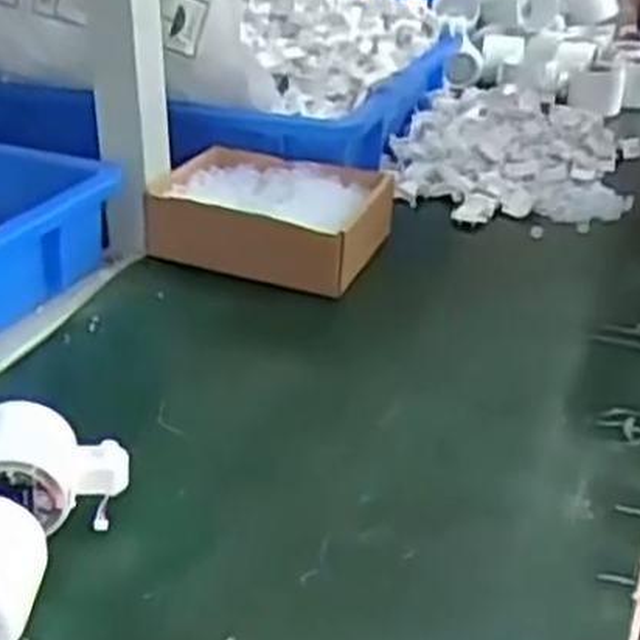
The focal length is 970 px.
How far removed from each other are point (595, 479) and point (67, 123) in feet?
2.170

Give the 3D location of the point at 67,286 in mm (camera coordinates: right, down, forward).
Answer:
(-193, -25, 737)

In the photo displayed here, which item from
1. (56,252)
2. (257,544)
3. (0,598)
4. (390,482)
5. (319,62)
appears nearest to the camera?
(0,598)

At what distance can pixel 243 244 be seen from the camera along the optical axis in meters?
0.743

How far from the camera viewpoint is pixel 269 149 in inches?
33.88

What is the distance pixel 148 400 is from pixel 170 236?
195 mm

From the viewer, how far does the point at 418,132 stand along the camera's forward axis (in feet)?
3.242

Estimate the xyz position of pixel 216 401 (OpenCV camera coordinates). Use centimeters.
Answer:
(-6.4, 5.0, 59.4)

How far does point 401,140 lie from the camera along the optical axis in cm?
97.6

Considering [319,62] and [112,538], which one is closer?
[112,538]

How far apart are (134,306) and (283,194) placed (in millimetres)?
172

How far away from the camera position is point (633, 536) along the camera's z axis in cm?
49.3

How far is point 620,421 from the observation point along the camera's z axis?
1.908 feet

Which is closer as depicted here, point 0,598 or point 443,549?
point 0,598

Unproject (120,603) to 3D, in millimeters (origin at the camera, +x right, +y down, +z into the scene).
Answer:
(-96, 136, 458)

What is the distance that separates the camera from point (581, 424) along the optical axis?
1.932 ft

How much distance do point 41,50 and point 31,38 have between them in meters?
0.022

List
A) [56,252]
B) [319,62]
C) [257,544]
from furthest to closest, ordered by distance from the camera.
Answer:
[319,62] → [56,252] → [257,544]

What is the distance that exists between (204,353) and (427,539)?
0.753 ft

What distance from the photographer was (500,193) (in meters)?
0.881

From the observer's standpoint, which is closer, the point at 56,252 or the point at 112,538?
the point at 112,538

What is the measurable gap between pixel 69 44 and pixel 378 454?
1.639 ft

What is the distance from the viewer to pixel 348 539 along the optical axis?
1.607ft
